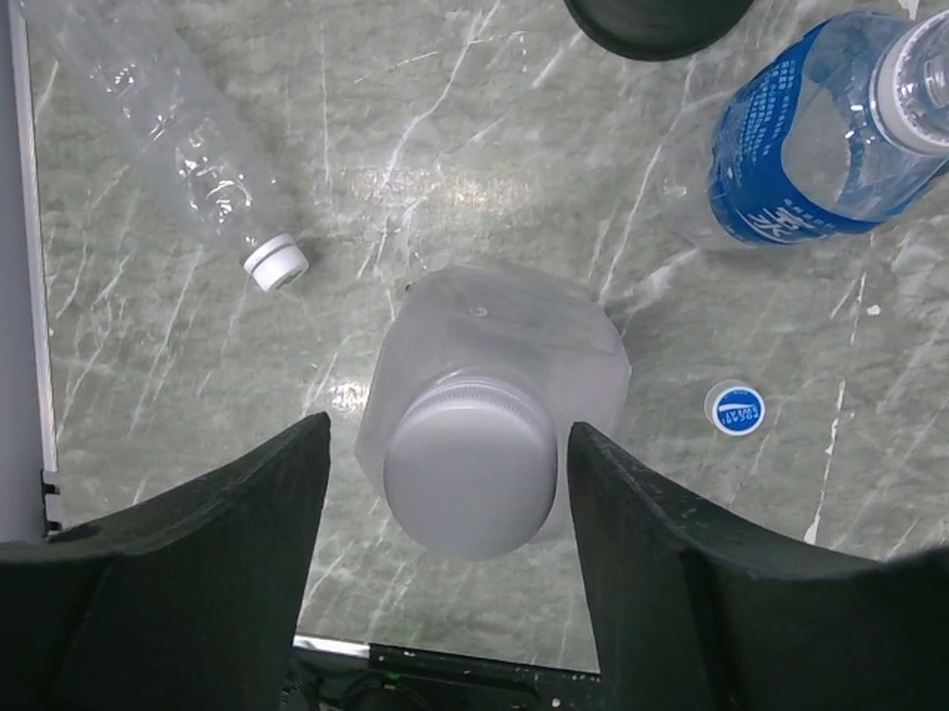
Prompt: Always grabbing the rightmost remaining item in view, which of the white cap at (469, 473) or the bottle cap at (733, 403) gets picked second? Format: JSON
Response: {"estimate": "the white cap"}

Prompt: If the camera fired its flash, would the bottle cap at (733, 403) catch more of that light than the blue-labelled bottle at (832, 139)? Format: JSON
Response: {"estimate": "no"}

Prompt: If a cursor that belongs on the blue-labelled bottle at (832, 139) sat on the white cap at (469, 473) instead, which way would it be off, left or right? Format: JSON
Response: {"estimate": "left"}

